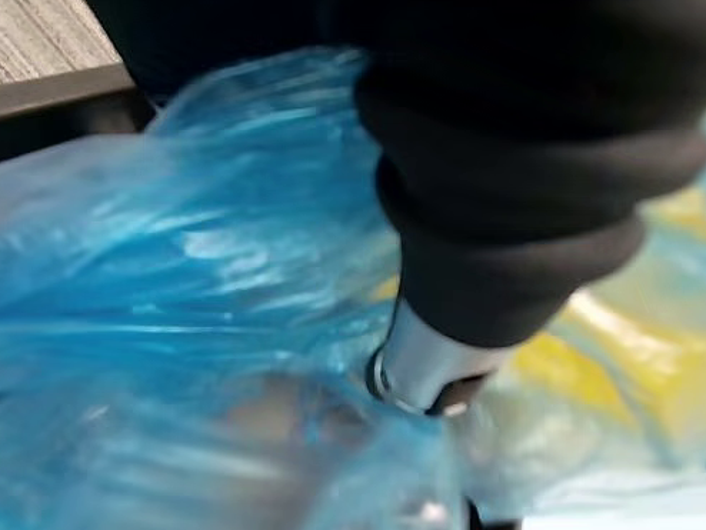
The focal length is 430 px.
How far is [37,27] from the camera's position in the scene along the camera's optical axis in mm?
603

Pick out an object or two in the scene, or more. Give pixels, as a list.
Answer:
- bag (129,306)

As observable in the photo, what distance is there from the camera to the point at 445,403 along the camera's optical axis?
125 mm

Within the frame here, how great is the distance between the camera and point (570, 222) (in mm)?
74

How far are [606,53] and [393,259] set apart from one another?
0.068 metres

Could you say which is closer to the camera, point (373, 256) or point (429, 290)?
point (429, 290)

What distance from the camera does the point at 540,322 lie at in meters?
0.096

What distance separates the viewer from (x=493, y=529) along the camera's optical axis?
0.535ft

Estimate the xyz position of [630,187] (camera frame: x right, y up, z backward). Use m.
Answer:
(0.058, 0.016, -0.096)

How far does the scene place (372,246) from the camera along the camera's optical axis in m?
0.129

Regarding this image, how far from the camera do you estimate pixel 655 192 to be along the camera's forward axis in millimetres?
99

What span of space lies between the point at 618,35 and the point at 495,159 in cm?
3.6

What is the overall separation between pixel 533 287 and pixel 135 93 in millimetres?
168

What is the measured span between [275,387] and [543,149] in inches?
4.15

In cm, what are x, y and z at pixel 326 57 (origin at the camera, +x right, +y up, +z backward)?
(-0.7, 5.5, -12.1)

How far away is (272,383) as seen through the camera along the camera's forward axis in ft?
0.470

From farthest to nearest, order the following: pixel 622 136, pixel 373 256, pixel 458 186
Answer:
1. pixel 373 256
2. pixel 622 136
3. pixel 458 186

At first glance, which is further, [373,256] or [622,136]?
[373,256]
